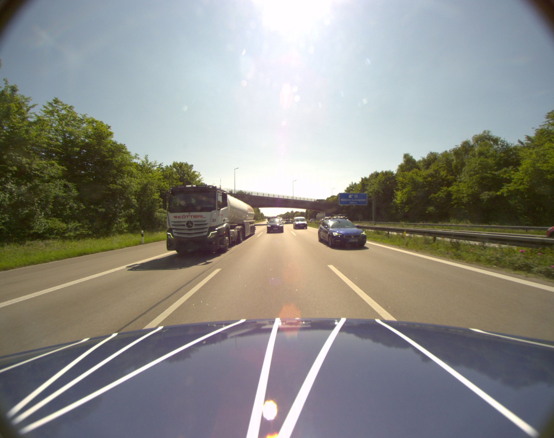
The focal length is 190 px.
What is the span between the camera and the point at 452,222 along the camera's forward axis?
32.2 m

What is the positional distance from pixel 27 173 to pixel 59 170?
164 cm

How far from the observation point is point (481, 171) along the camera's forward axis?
2892cm

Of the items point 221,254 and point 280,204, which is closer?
point 221,254

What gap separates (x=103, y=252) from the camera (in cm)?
1139

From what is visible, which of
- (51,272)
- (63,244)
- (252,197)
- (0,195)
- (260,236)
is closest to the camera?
(51,272)

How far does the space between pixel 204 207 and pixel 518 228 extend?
3103 centimetres

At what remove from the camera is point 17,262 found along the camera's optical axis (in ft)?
26.8

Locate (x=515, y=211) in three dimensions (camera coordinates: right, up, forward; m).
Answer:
(29.53, 1.25, 24.21)

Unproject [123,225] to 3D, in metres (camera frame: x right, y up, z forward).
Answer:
(-13.91, -0.37, 17.55)

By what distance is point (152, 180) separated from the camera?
23.0 metres

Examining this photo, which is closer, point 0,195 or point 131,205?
point 0,195

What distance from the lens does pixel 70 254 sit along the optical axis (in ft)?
32.3

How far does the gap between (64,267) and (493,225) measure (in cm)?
4054

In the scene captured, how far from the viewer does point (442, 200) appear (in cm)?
3520

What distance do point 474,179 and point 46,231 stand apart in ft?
152

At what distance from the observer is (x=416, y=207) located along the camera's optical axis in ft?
136

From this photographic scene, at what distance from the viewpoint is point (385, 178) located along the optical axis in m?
55.6

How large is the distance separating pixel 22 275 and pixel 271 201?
52.5 m

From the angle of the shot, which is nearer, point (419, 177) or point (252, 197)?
point (419, 177)

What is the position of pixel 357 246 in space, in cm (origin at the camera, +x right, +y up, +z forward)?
(438, -139, 1069)

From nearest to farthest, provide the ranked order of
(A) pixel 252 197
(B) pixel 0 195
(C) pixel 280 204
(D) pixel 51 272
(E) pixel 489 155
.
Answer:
1. (D) pixel 51 272
2. (B) pixel 0 195
3. (E) pixel 489 155
4. (A) pixel 252 197
5. (C) pixel 280 204

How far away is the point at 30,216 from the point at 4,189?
1810 millimetres
